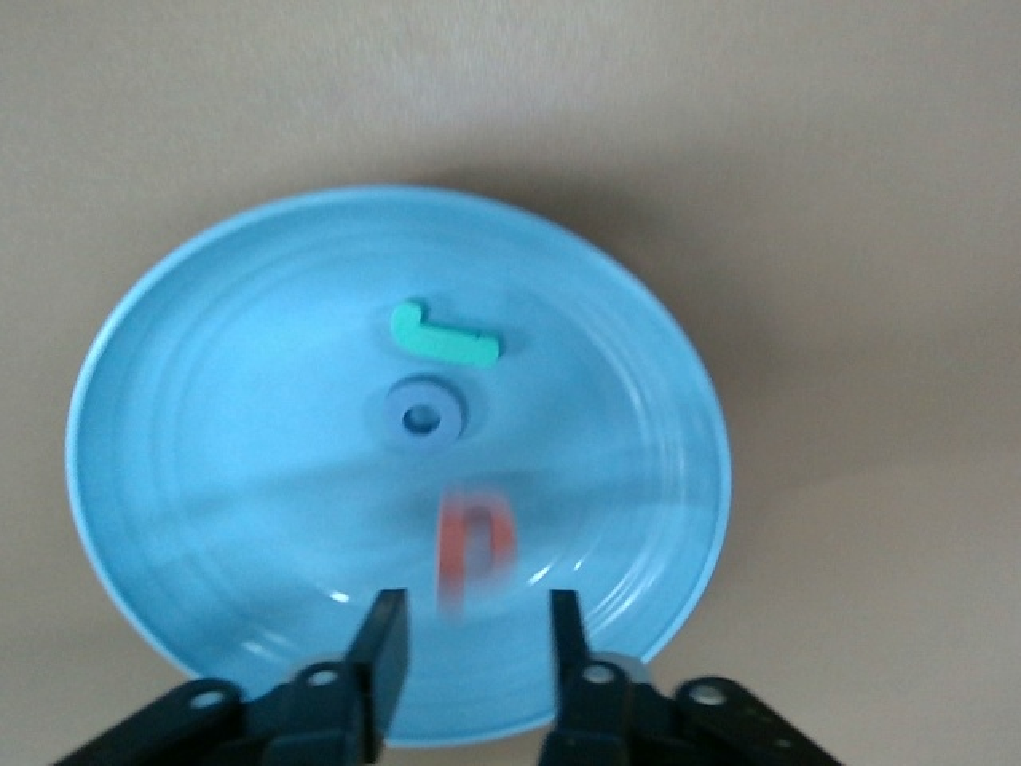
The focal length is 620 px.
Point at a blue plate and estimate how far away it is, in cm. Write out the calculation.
Pixel: (208, 447)
Edge pixels: (91, 349), (712, 569)
Apparent size = sqrt((712 - 91)^2 + (569 - 349)^2) = 659 px
Actual size ≈ 19.1 cm
Depth = focal length * actual size / apparent size = 620 * 19.1 / 659 = 18.0 cm
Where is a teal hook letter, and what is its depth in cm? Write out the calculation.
Pixel: (444, 339)
Edge pixels: (391, 317), (495, 362)
Apparent size = sqrt((495 - 391)^2 + (362 - 317)^2) = 113 px
Actual size ≈ 3.3 cm
Depth = focal length * actual size / apparent size = 620 * 3.3 / 113 = 18.1 cm
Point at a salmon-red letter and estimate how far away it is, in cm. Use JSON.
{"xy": [474, 551], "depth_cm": 21.6}
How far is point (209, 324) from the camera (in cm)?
17.6
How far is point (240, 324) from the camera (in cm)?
17.8
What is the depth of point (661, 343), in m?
0.175
